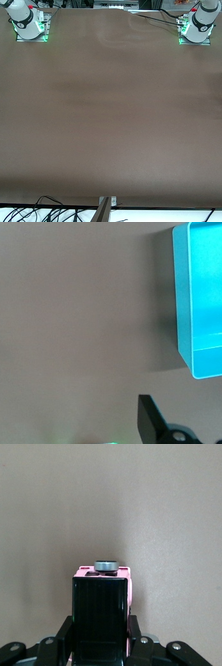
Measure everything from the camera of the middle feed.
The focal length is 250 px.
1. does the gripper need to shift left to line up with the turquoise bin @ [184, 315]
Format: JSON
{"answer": false}
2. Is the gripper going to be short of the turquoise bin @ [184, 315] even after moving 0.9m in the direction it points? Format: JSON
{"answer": false}
